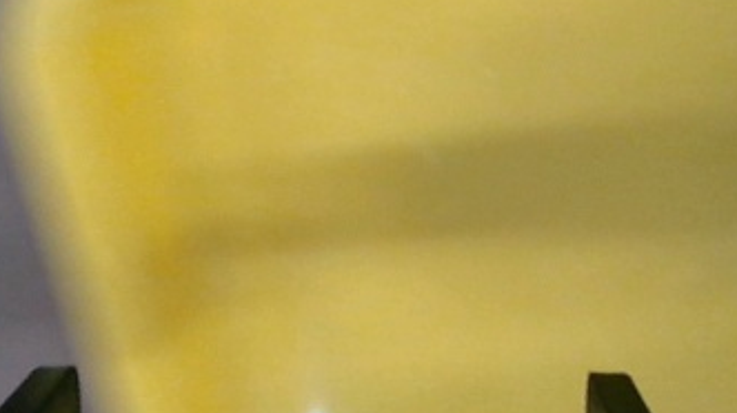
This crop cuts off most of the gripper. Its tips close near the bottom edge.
Query: How much higher or lower than the tool line is the yellow tray at pixel (391, 154), as seen by the wrist camera (centimeters)? Reply in plain English.
Result: Around 3 centimeters up, I think.
Query: Camera distance of the yellow tray at pixel (391, 154) (centimeters)? Reply in plain English.
Result: Its depth is about 24 centimeters.
Query: Is the yellow tray at pixel (391, 154) left or right of the gripper, and by how much (centimeters)? Reply in plain English.
Result: From here, 1 centimeter to the right.
